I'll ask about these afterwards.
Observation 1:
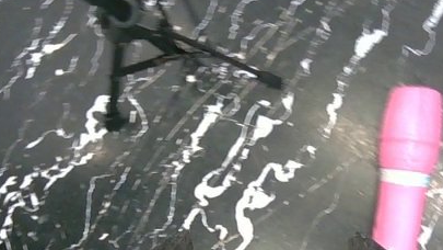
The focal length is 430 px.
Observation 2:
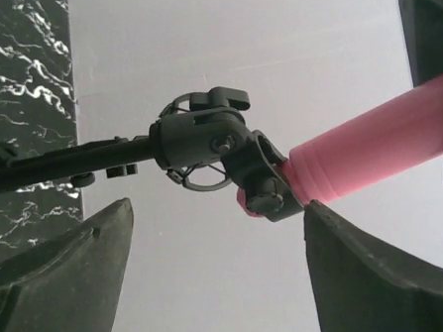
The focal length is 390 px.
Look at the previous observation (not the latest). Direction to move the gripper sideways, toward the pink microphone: right.
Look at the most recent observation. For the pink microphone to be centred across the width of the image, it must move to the left.
